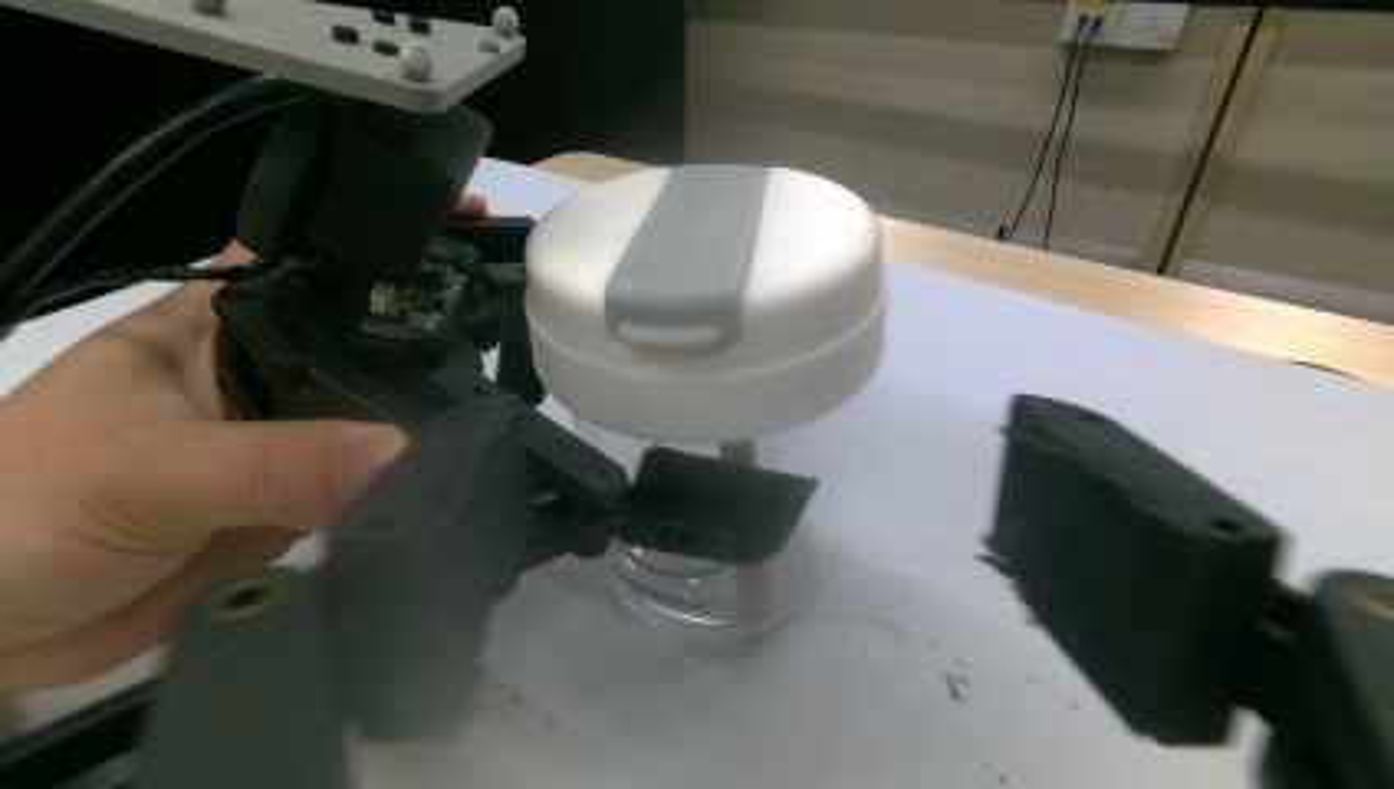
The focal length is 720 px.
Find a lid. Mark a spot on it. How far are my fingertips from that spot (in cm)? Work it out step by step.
Where the fingertips would meet: pixel (752, 435), depth ≈ 11.2 cm
Lid: pixel (708, 290), depth ≈ 12.8 cm
Forward = object depth - fingertip depth = 12.8 - 11.2 = 1.6 cm
Right of the fingertips ≈ -0.7 cm
Down from the fingertips ≈ -2.5 cm
Total distance = √(forward² + right² + down²) = √(1.6² + (-0.7)² + (-2.5)²) = 3.0 cm
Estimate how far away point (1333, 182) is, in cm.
113.5
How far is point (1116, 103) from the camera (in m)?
1.23
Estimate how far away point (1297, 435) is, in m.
0.26
